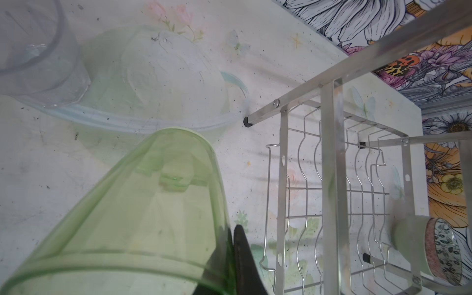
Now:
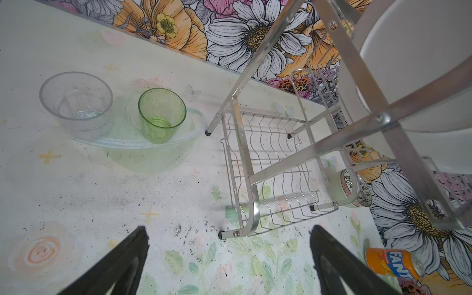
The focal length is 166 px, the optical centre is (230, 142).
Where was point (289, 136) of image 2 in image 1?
[361, 146]
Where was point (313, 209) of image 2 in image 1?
[367, 260]
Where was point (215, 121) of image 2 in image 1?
[267, 110]
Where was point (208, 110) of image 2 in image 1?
[255, 82]
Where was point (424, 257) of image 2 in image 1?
out of view
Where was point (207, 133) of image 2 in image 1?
[247, 124]
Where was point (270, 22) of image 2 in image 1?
out of view
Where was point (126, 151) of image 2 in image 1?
[111, 134]
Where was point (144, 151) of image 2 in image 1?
[140, 139]
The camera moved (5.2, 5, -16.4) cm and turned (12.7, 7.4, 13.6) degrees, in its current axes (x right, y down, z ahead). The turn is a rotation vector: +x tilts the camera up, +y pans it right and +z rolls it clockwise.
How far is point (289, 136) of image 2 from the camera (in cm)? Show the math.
Match in image 1: (361, 146)
Lens distortion: small
Corrected for the turn = (361, 146) rotated by (-12.7, -7.4, -13.6) degrees = (332, 155)
Disparity in x = 332 − 289 = 43 px
Pixels from centre = 332 − 230 = 102 px
Depth = (focal length × move right − pixels from centre × move ahead) ÷ disparity = (166 × 5.2 − 102 × (-16.4)) ÷ 43 = (863.2 − (-1672.8)) ÷ 43 = 2536 ÷ 43 = 59.0 cm
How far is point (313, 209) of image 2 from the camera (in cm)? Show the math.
Match in image 1: (367, 260)
Lens distortion: small, but non-square pixels can throw off triangulation
Depth by eye ≈ 50.2 cm
